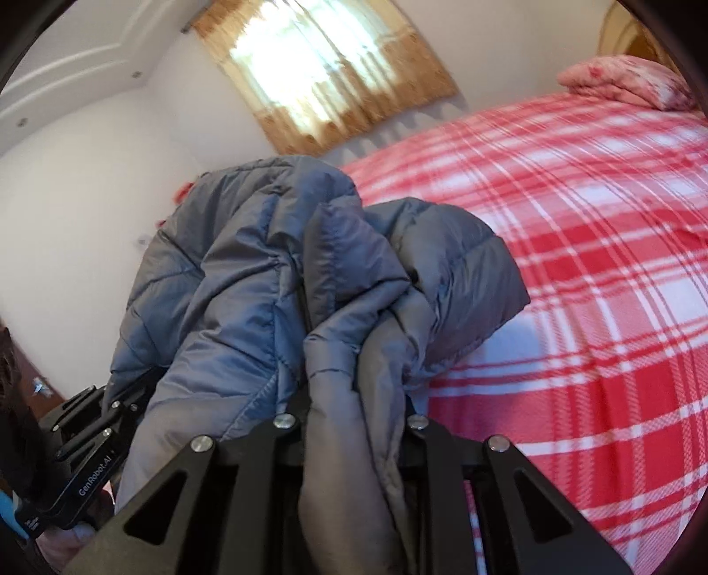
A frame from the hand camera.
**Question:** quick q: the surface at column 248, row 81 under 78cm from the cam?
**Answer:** No

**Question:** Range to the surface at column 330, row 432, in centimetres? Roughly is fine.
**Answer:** Depth: 8cm.

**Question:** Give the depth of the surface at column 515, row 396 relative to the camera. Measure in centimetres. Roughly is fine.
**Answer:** Close to 14cm.

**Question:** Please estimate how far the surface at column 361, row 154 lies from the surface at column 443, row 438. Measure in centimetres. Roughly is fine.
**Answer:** Somewhere around 210cm.

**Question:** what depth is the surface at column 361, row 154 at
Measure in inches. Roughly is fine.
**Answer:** Its depth is about 72in.

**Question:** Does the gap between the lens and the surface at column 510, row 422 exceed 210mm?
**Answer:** No

